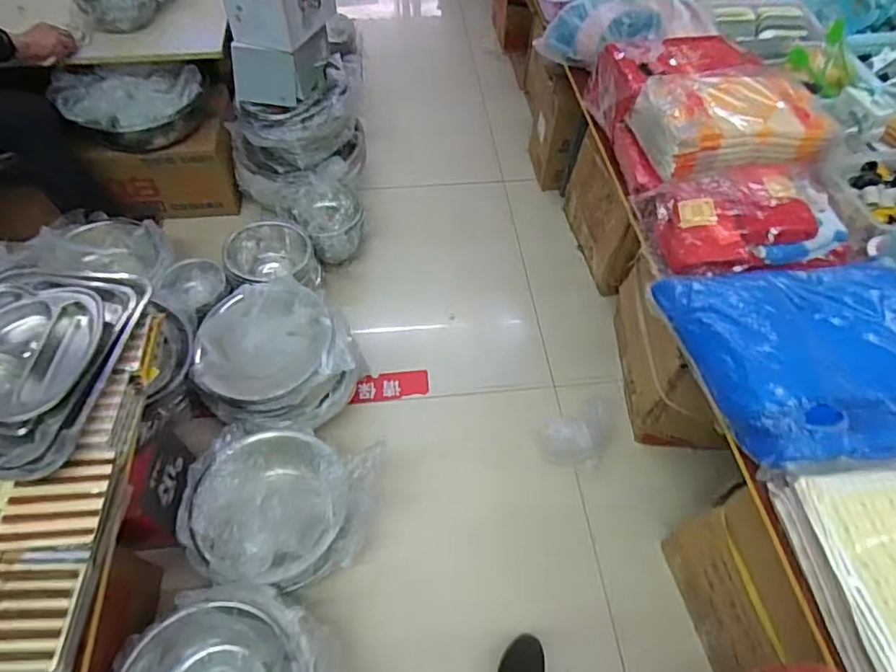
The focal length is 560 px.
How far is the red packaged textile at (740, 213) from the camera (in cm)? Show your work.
Edge pixels: (640, 226), (835, 212)
True span ~ 35.9 cm
Span in pixels = sqrt((835 - 640)**2 + (226 - 212)**2) = 196 px
Depth = focal length * true span / span in pixels = 560 * 35.9 / 196 = 102.6 cm
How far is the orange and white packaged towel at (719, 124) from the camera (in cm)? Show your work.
Edge pixels: (634, 136), (826, 112)
True span ~ 38.1 cm
Span in pixels = sqrt((826 - 634)**2 + (136 - 112)**2) = 193 px
Depth = focal length * true span / span in pixels = 560 * 38.1 / 193 = 110.5 cm
